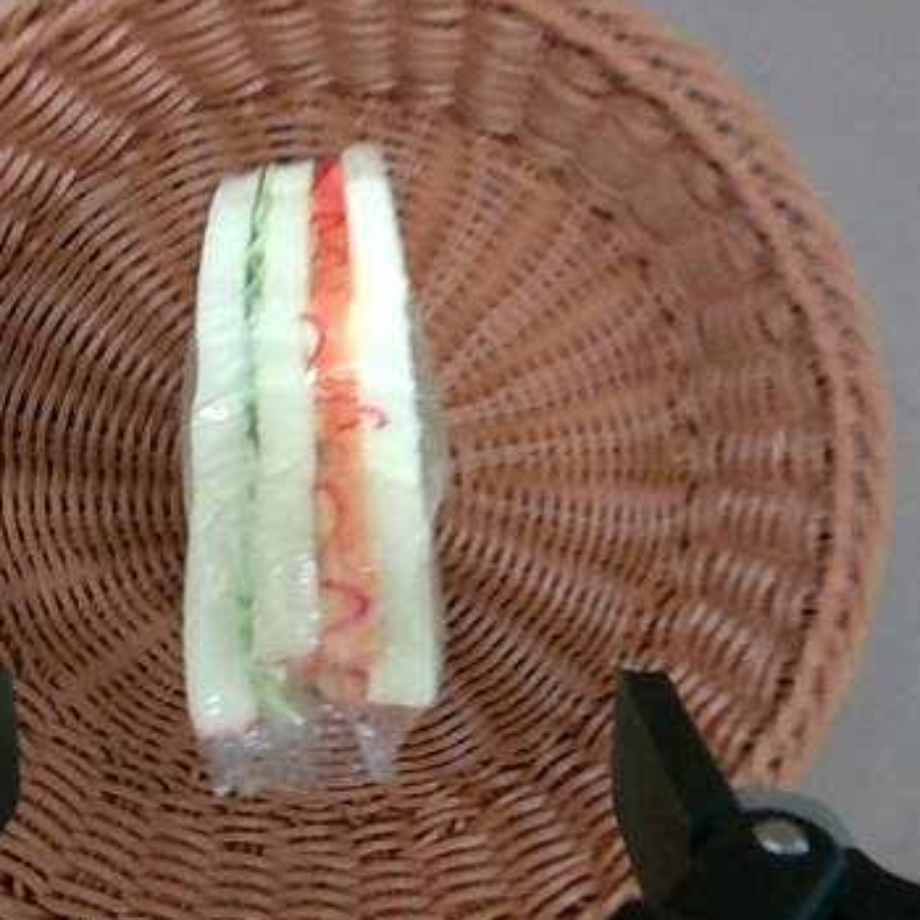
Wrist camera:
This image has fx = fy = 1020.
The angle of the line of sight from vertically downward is 13°.
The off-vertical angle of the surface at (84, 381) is 89°.
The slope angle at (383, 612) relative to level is 27°.
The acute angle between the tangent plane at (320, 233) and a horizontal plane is 45°.
